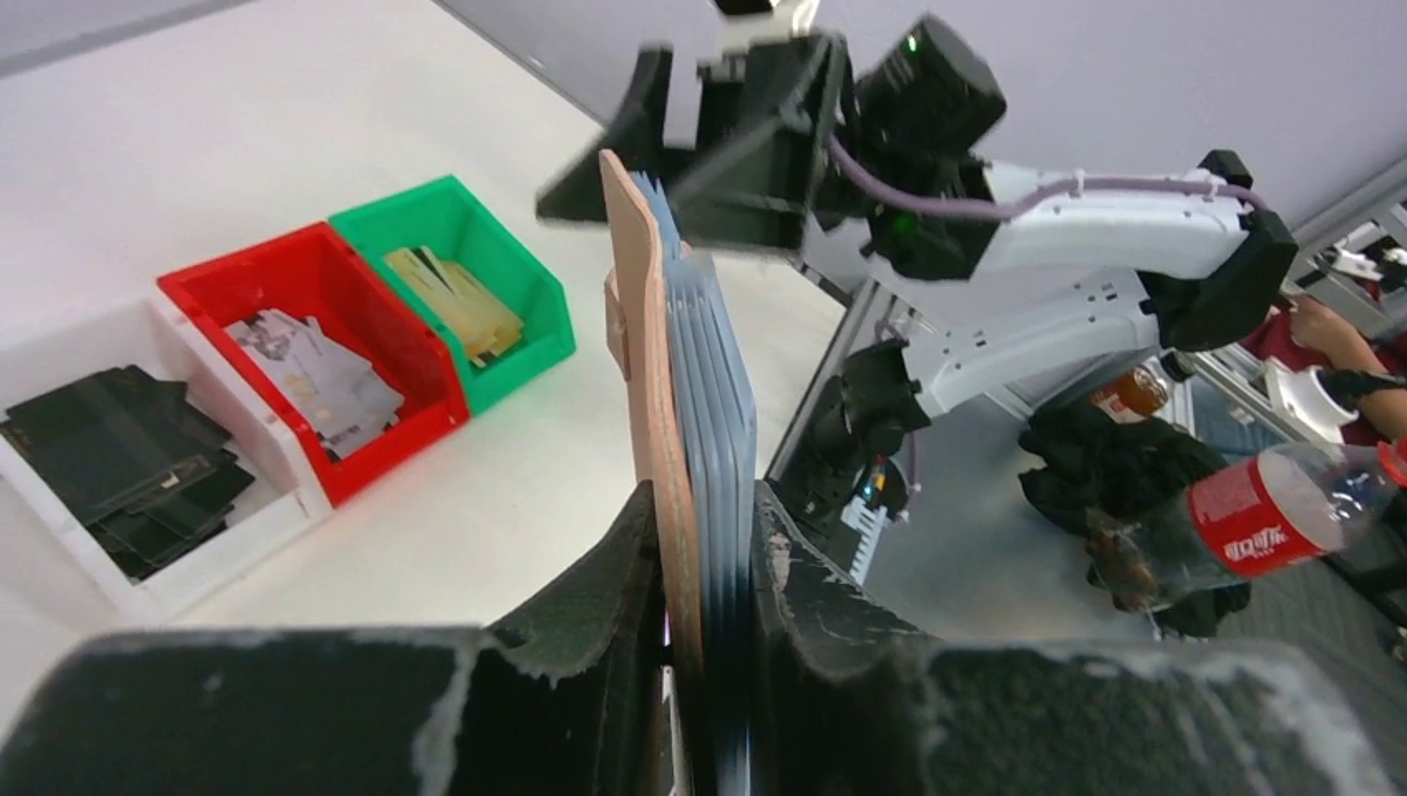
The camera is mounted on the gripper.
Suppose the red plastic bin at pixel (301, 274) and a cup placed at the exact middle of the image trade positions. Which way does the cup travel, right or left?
Left
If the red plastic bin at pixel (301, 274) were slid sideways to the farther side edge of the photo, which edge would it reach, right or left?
Right
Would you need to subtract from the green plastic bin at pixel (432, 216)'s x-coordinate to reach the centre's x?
No
